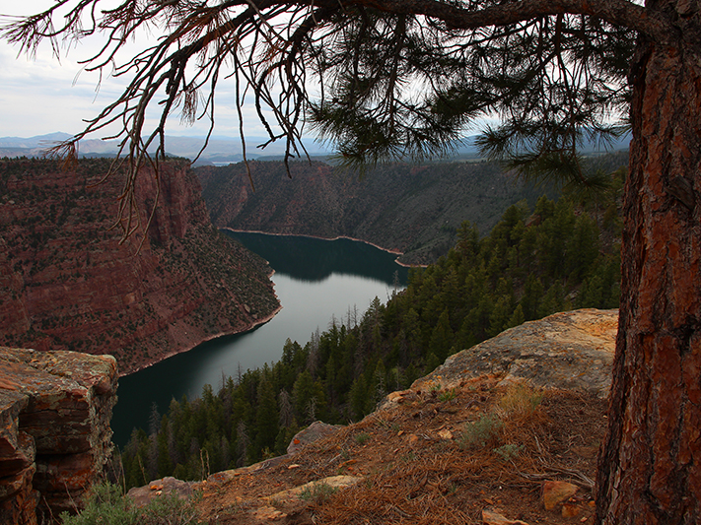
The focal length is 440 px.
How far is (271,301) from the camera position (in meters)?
57.3

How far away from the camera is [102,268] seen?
1689 inches

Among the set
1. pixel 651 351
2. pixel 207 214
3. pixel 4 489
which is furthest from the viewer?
pixel 207 214

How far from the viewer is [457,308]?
26.9 m

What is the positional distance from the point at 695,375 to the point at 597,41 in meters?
3.28

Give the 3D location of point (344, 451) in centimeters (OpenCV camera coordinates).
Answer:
(-6, 177, 410)

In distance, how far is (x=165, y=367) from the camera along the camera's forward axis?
42.3 metres

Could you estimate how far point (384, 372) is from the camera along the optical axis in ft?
71.2

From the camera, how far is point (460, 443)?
3.40 m

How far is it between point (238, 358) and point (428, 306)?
80.1 ft

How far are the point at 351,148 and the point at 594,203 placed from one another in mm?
2391

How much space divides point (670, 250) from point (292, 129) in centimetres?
183

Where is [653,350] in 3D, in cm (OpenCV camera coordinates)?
(108, 31, 158)

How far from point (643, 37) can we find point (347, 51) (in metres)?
2.33

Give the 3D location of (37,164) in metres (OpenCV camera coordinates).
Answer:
(-28.09, -8.77, 39.06)

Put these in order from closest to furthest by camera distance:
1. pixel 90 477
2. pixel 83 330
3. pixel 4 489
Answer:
1. pixel 4 489
2. pixel 90 477
3. pixel 83 330

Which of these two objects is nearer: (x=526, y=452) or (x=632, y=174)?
(x=632, y=174)

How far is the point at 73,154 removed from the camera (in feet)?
8.08

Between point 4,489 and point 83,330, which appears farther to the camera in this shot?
point 83,330

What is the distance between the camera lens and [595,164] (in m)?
4.19

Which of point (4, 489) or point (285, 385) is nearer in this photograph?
point (4, 489)

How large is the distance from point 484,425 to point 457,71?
3.07 m

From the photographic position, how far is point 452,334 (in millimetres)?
24794
